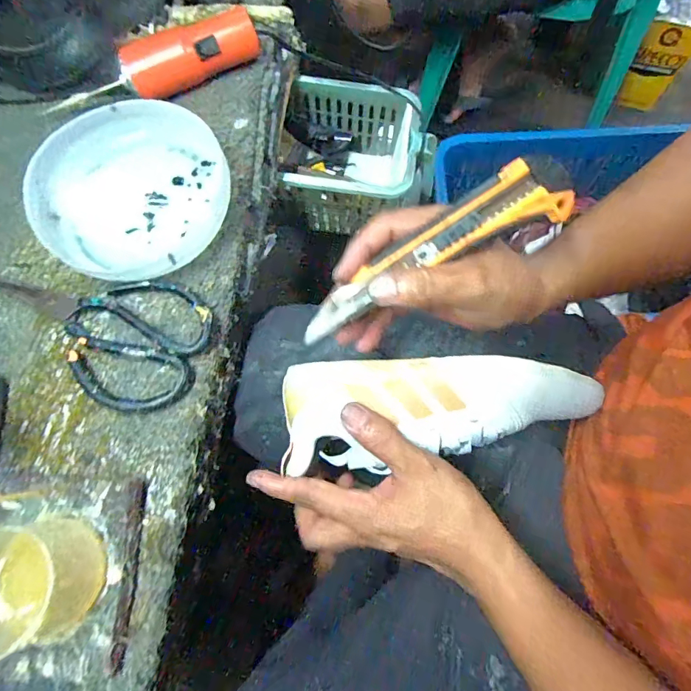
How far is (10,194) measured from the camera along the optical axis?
39.9cm

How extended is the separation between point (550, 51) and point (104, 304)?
926mm

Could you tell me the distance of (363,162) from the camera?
597 millimetres

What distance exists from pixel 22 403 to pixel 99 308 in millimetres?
87

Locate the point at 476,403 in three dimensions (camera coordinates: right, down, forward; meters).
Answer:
(0.090, 0.040, 0.296)

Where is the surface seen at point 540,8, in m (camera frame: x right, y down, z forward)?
(0.334, -0.578, 0.713)

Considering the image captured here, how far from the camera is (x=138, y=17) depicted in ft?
1.561

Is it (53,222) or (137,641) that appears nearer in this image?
(137,641)

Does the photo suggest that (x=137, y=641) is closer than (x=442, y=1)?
Yes

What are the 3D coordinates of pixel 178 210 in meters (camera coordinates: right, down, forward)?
(-0.140, -0.114, 0.369)

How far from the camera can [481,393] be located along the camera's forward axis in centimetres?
29.4

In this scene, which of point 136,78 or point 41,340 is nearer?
point 41,340

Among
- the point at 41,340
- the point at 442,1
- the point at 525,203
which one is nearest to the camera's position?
the point at 525,203

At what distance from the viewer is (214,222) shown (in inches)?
14.38

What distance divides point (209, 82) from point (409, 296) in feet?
1.026

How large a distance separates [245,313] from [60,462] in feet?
0.558

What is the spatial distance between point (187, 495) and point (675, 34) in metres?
1.316

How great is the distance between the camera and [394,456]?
282 mm

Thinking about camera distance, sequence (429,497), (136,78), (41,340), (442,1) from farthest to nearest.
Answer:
(442,1), (136,78), (41,340), (429,497)

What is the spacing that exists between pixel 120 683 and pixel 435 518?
0.224 metres

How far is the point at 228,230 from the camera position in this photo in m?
0.374

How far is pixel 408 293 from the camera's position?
24.8 centimetres

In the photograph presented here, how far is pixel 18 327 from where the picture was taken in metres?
0.350
